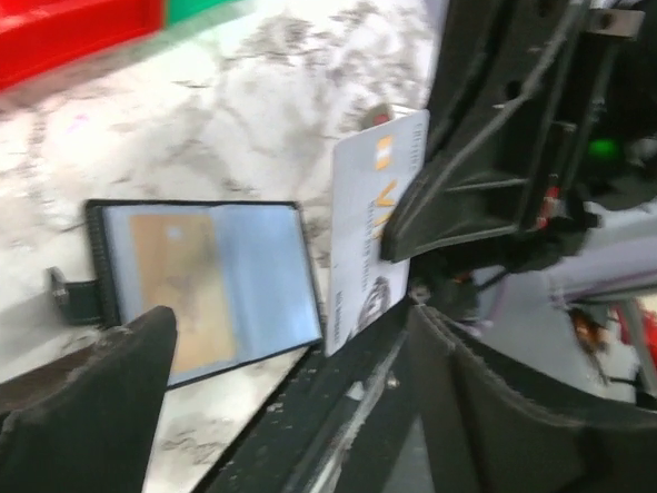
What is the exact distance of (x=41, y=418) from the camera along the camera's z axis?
7.5cm

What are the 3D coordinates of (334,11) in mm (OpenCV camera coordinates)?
(5, -227, 470)

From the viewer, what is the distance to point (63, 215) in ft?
0.759

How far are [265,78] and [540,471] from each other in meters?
0.350

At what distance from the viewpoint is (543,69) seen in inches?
7.37

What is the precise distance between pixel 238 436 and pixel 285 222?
0.143m

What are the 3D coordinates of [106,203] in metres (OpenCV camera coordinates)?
(-0.115, -0.022, 0.247)

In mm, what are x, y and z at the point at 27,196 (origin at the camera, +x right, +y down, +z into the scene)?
(-141, -23, 220)

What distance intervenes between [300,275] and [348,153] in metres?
0.195

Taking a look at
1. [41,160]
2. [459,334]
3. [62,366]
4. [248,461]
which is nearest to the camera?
[62,366]

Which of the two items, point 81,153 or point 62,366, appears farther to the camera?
point 81,153

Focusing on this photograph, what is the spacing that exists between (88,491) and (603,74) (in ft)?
0.750

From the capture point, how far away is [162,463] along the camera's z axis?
0.241 meters

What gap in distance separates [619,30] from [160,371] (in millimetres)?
208

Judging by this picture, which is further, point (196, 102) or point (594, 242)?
point (594, 242)

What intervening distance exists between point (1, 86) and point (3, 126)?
0.105ft

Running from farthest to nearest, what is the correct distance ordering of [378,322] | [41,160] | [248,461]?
[378,322], [248,461], [41,160]

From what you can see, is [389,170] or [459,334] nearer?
[459,334]

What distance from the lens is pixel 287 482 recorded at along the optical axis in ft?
0.980

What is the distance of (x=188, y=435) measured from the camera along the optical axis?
25.6cm

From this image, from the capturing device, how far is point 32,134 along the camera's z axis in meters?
0.229

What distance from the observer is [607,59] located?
200 mm

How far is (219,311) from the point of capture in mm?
277
